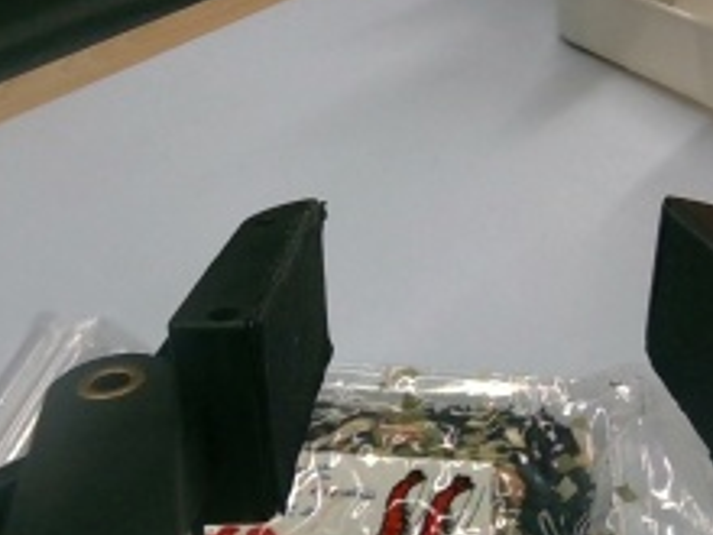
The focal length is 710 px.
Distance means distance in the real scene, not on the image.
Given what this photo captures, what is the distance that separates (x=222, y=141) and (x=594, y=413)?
23.9 cm

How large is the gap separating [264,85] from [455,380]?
23.3 cm

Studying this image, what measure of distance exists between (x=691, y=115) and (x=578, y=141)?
68mm

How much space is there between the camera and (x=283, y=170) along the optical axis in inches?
14.17

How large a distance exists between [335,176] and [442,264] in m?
0.08

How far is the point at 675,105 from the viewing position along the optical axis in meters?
0.37

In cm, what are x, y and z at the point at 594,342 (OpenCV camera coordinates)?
(9.4, 2.9, 26.8)

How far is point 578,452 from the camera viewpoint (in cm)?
22.8

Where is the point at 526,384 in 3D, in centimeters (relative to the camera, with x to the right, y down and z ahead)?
(6.2, 4.3, 25.0)

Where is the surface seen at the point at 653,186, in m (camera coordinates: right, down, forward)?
(0.144, -0.040, 0.327)

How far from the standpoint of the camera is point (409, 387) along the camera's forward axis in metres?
0.25

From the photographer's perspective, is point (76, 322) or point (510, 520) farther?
point (76, 322)

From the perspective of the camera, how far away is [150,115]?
402 millimetres

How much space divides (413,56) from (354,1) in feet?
0.26

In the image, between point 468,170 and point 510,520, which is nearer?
point 510,520

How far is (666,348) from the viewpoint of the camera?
103 millimetres

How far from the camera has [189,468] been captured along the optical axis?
7.1cm

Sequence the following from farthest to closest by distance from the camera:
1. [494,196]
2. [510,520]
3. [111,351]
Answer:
[494,196]
[111,351]
[510,520]

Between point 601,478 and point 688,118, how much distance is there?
22.8 cm

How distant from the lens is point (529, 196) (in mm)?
330

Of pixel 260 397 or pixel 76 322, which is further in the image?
pixel 76 322

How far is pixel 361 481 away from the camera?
0.741 feet

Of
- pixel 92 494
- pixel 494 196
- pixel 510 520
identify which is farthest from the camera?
pixel 494 196
